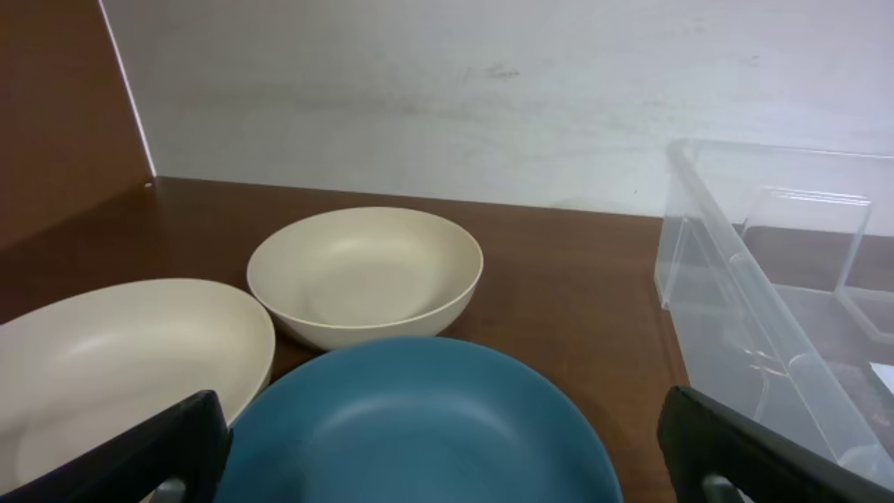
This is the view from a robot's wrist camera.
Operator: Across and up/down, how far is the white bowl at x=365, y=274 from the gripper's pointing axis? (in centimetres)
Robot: left: 8.4 cm, then down: 14.8 cm
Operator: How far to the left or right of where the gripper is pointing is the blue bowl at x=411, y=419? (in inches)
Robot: left: 0.9 in
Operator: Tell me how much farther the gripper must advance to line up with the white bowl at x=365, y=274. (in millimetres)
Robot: 329 mm
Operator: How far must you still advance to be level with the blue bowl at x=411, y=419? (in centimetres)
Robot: 14.5 cm
